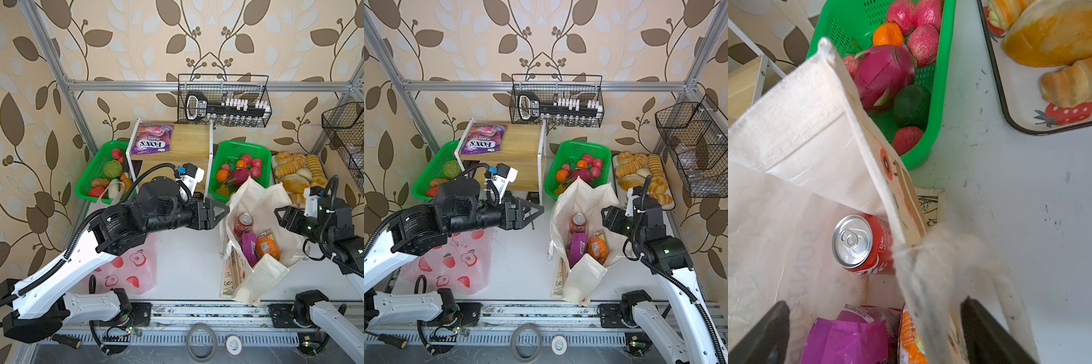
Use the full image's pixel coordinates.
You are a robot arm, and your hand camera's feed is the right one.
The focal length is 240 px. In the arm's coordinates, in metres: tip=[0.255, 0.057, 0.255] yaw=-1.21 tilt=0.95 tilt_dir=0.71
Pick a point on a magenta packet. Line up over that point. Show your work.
Magenta packet: at (845, 353)
Spot straight below the gripper: (958, 296)
Offset right in the image: about -0.080 m
Offset up in the image: about -0.038 m
Image right, in the arm's axes = (cos(yaw), sin(yaw)) = (cos(-1.21), sin(-1.21)) = (0.353, -0.936)
Image up, in the arm's axes = (-sin(yaw), cos(yaw)) = (0.936, 0.353)
Move = offset right * image right + offset up * image up = -0.080 * (0.353, -0.936) + (-0.038) * (0.936, 0.353) = (-0.064, 0.061) m
Goal = tip + move = (0.255, 0.057) + (-0.064, 0.061) = (0.191, 0.118) m
Distance to move = sqrt((-0.064)^2 + 0.061^2) = 0.088 m
Lined up already (within 0.02 m)? 0.088 >= 0.02, so no
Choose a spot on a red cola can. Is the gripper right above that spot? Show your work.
Red cola can: at (861, 243)
Spot straight below the gripper: (958, 296)
Offset right in the image: about -0.078 m
Offset up in the image: about 0.052 m
Image right, in the arm's axes = (cos(yaw), sin(yaw)) = (cos(-1.21), sin(-1.21)) = (0.353, -0.936)
Image up, in the arm's axes = (-sin(yaw), cos(yaw)) = (0.936, 0.353)
Move = offset right * image right + offset up * image up = -0.078 * (0.353, -0.936) + 0.052 * (0.936, 0.353) = (0.021, 0.091) m
Goal = tip + move = (0.255, 0.057) + (0.021, 0.091) = (0.276, 0.148) m
Distance to move = sqrt(0.021^2 + 0.091^2) = 0.093 m
Lined up (within 0.02 m)? 0.093 >= 0.02, so no
